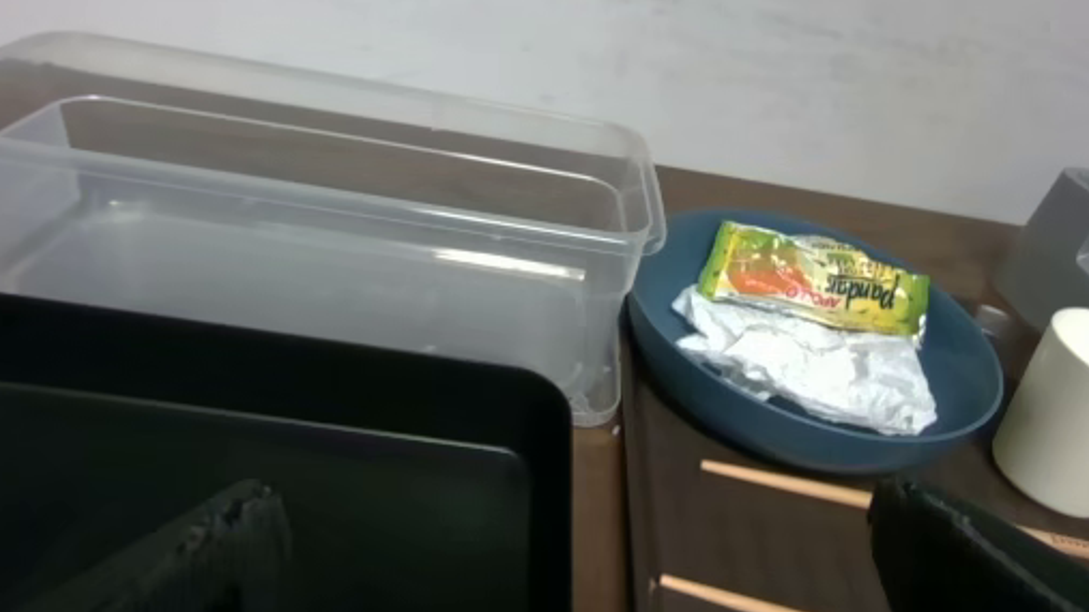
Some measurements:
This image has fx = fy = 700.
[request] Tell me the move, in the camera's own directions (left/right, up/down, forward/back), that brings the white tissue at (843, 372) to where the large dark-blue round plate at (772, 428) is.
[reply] 5.5 centimetres left / 1.6 centimetres down / 6.1 centimetres back.
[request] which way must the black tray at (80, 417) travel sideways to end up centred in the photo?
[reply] Right.
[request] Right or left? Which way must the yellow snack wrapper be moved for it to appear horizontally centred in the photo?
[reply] Left.
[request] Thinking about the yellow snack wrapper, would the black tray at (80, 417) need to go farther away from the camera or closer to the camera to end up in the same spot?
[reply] Farther.
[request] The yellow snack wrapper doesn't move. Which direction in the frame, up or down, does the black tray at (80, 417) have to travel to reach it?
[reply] Up.
